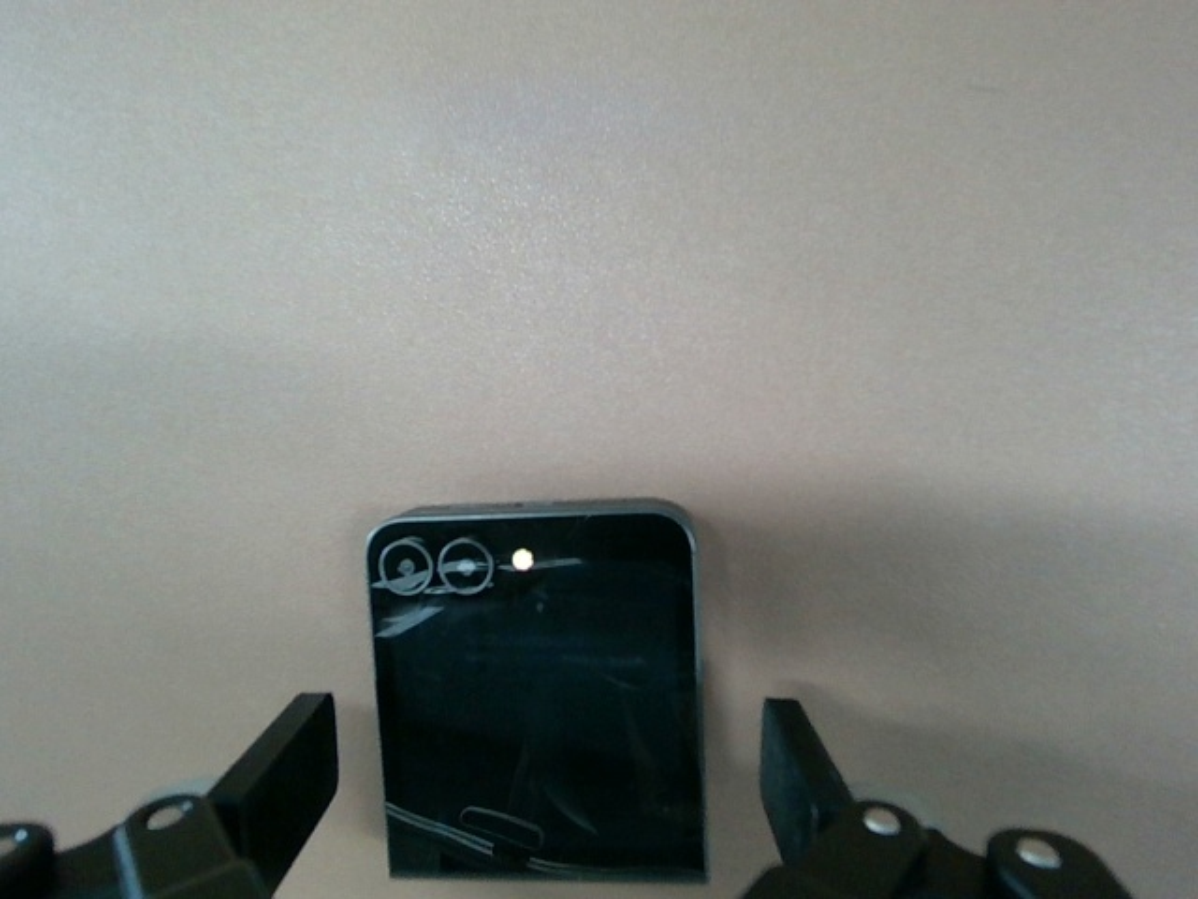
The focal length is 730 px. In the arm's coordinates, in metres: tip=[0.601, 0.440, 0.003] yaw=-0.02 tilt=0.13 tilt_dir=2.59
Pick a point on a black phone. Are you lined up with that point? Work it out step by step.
Black phone: at (534, 622)
Spot straight below the gripper: (555, 716)
Error right in the picture: about -0.003 m
Error up in the picture: about 0.024 m
Picture right, in the arm's axes = (cos(yaw), sin(yaw)) = (cos(-0.02), sin(-0.02)) = (1.000, -0.020)
Picture up, in the arm's axes = (-sin(yaw), cos(yaw)) = (0.020, 1.000)
Move = error right * picture right + error up * picture up = -0.003 * (1.000, -0.020) + 0.024 * (0.020, 1.000) = (-0.003, 0.024) m
Goal = tip + move = (0.601, 0.440) + (-0.003, 0.024) = (0.598, 0.464) m
Length of the move = sqrt((-0.003)^2 + 0.024^2) = 0.024 m
Lined up (within 0.02 m)? 0.024 >= 0.02, so no
